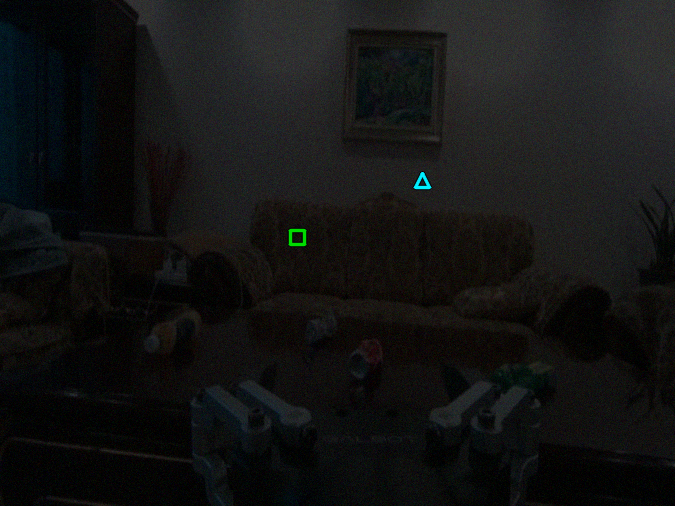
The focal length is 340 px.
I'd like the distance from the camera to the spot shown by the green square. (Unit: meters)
2.52 meters

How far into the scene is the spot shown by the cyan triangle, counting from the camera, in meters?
2.74 meters

